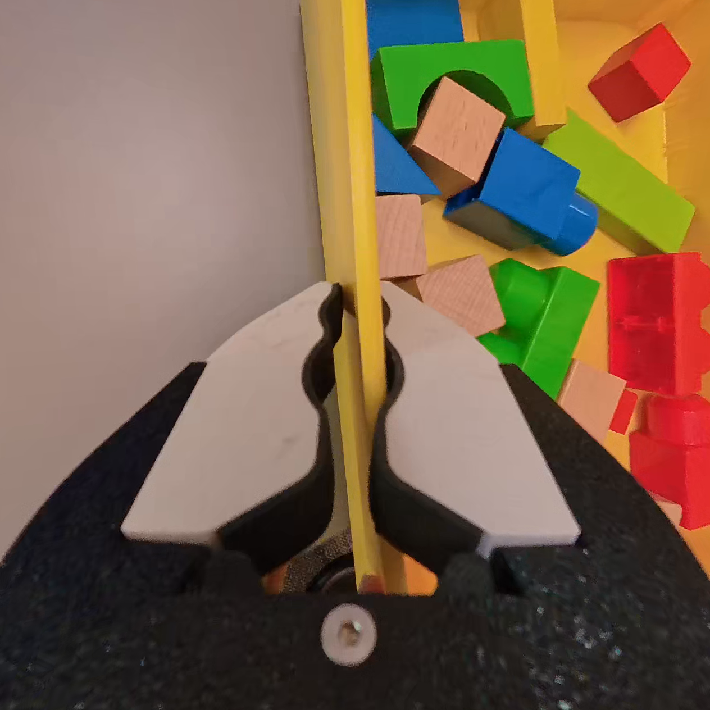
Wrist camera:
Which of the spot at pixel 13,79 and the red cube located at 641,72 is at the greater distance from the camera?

The red cube located at 641,72.

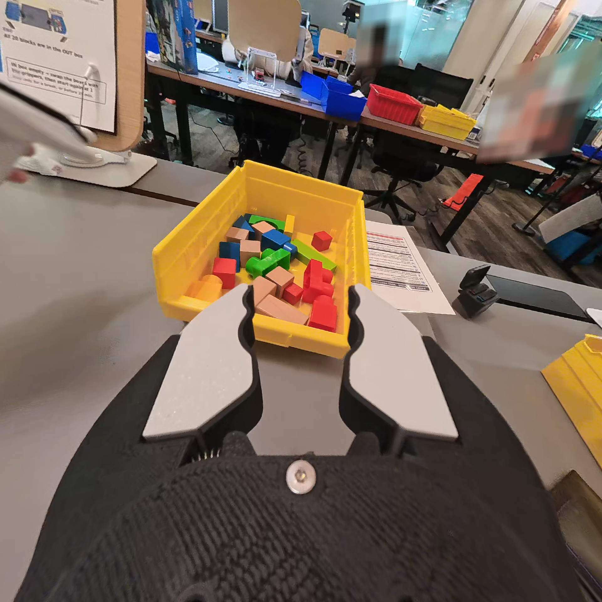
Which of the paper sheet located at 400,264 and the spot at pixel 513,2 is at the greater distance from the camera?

The spot at pixel 513,2.

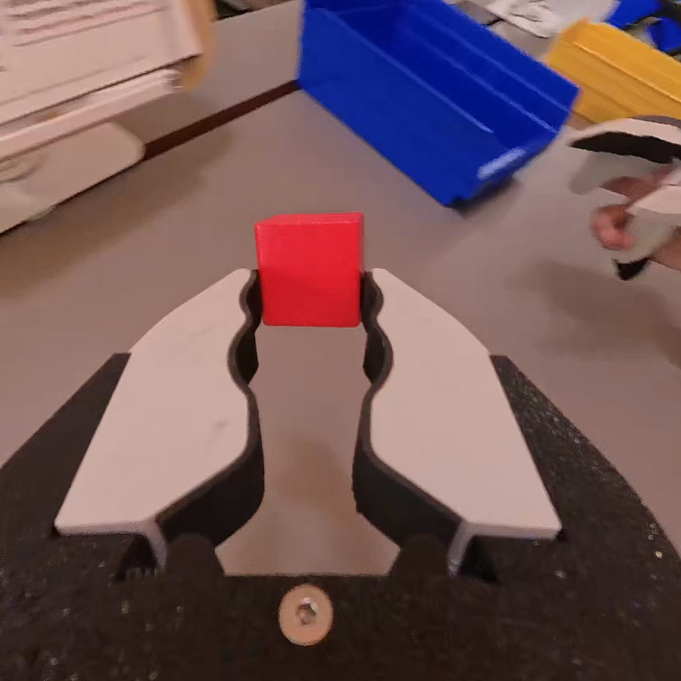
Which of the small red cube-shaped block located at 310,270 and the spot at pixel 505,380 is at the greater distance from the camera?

The small red cube-shaped block located at 310,270.

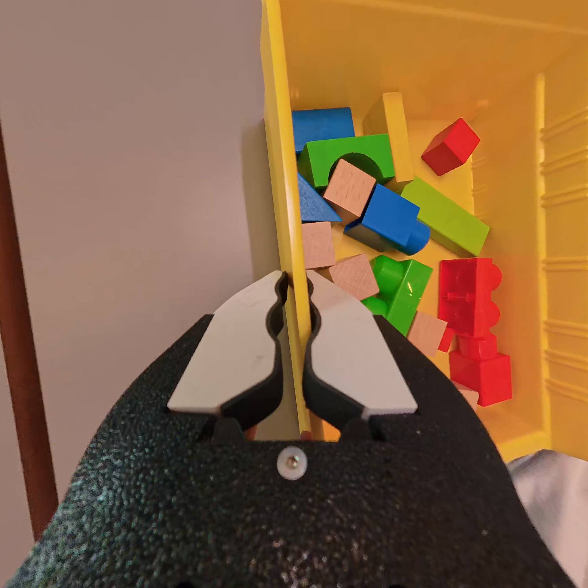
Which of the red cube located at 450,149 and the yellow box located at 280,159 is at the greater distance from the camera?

The red cube.

